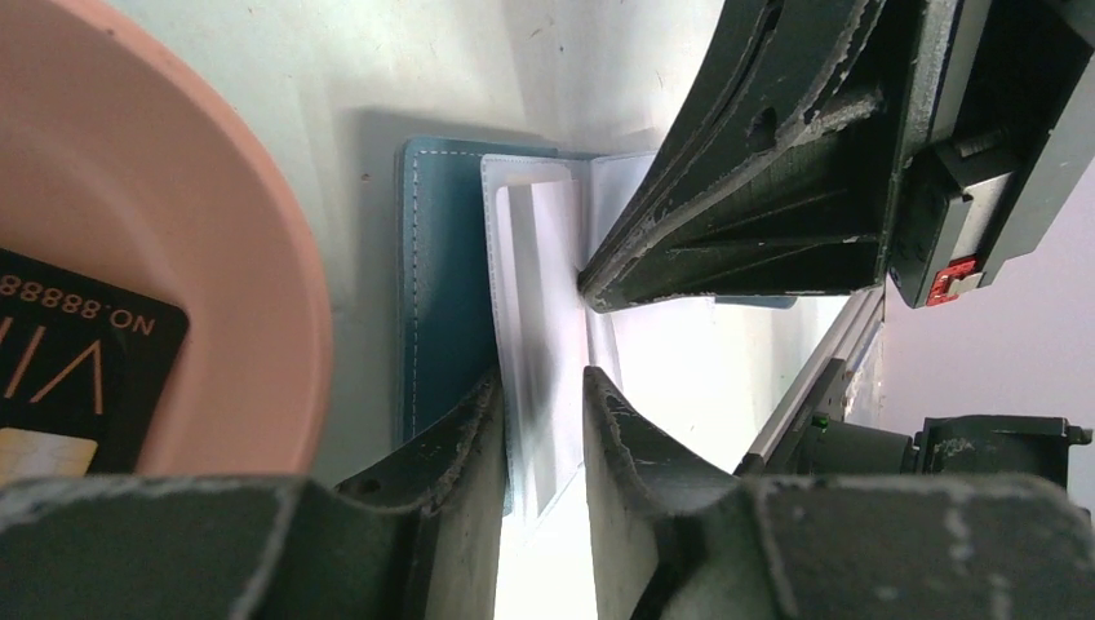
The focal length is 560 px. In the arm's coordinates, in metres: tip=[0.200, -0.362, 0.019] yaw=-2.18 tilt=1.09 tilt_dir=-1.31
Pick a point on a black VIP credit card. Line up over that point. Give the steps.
Black VIP credit card: at (93, 336)
Spot straight below the gripper: (533, 375)
Gap right in the picture ≈ -0.092 m
Gap up in the picture ≈ 0.024 m
Picture right, in the arm's axes = (cos(yaw), sin(yaw)) = (cos(-2.18), sin(-2.18)) = (-0.572, -0.820)
Picture up, in the arm's axes = (-sin(yaw), cos(yaw)) = (0.820, -0.572)
Move = gap right × picture right + gap up × picture up = -0.092 × (-0.572, -0.820) + 0.024 × (0.820, -0.572) = (0.072, 0.062) m
New position = tip + move = (0.200, -0.362) + (0.072, 0.062) = (0.272, -0.300) m
Distance to move = √(0.072² + 0.062²) = 0.095 m
Lined up to begin with (within 0.02 m)? 0.095 ≥ 0.02, so no
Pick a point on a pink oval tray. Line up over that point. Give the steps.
Pink oval tray: at (146, 194)
Spot straight below the gripper: (533, 375)
Gap right in the picture ≈ -0.086 m
Gap up in the picture ≈ 0.044 m
Picture right, in the arm's axes = (cos(yaw), sin(yaw)) = (cos(-2.18), sin(-2.18)) = (-0.572, -0.820)
Picture up, in the arm's axes = (-sin(yaw), cos(yaw)) = (0.820, -0.572)
Move = gap right × picture right + gap up × picture up = -0.086 × (-0.572, -0.820) + 0.044 × (0.820, -0.572) = (0.085, 0.045) m
New position = tip + move = (0.200, -0.362) + (0.085, 0.045) = (0.285, -0.317) m
Distance to move = √(0.085² + 0.045²) = 0.096 m
Lined up to begin with (within 0.02 m)? 0.096 ≥ 0.02, so no
